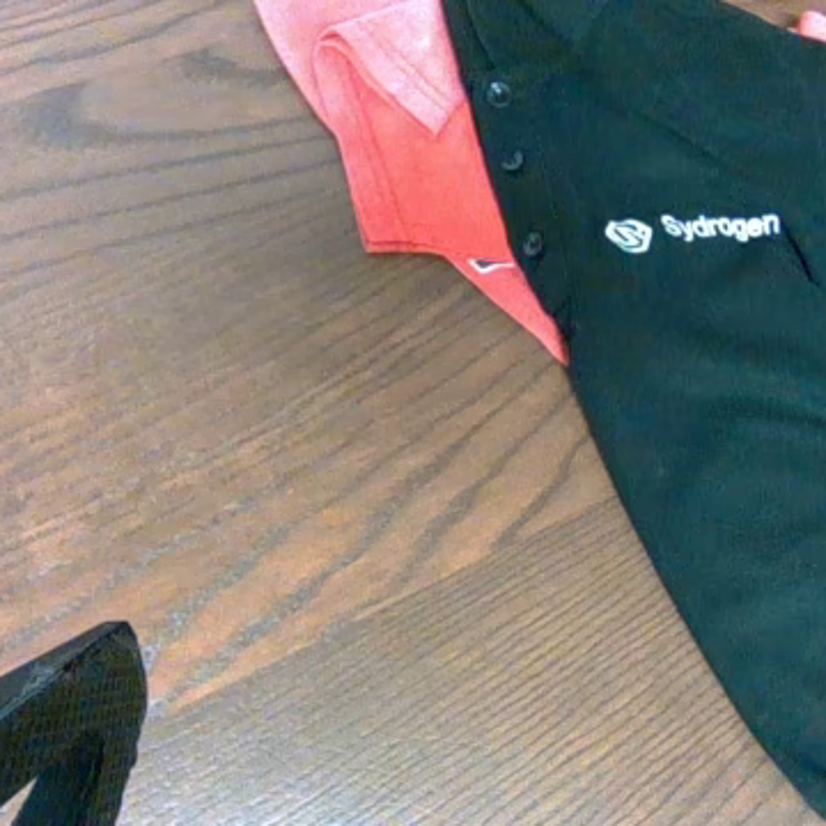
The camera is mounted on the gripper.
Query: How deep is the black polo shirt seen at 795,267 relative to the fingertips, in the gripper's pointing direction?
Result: Approximately 11.1 in.
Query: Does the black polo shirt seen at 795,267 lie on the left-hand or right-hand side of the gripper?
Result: For the black polo shirt seen at 795,267, it's right.
